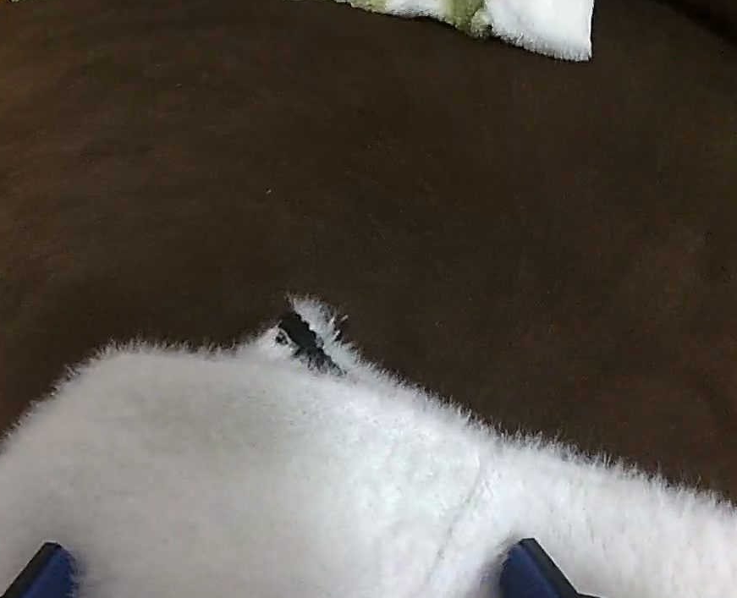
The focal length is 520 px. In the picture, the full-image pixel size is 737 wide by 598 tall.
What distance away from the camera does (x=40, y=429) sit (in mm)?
150

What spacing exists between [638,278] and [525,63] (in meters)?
0.14

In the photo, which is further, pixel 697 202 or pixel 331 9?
pixel 331 9

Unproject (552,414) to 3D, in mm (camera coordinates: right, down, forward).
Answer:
(56, 32, 145)

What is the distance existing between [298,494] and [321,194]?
11.6cm

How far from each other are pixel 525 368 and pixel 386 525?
0.06 meters

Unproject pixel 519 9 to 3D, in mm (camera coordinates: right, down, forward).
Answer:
(90, -167, 255)

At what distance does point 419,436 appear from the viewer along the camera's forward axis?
143mm

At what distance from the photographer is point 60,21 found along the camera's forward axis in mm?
371

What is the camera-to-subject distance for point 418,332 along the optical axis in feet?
0.54

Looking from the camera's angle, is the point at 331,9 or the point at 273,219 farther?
the point at 331,9

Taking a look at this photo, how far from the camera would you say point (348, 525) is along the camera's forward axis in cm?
12.9

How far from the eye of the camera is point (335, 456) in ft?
0.46

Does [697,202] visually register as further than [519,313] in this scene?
Yes

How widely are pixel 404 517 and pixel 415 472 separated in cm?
1.3

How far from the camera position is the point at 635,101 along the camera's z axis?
23.2 centimetres

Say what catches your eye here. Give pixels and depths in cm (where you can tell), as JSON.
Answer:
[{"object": "small black tag", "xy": [307, 342], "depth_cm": 16.3}, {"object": "brown cover", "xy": [374, 172], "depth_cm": 20.6}, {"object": "garment", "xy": [255, 493]}]

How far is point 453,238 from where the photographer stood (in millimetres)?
185
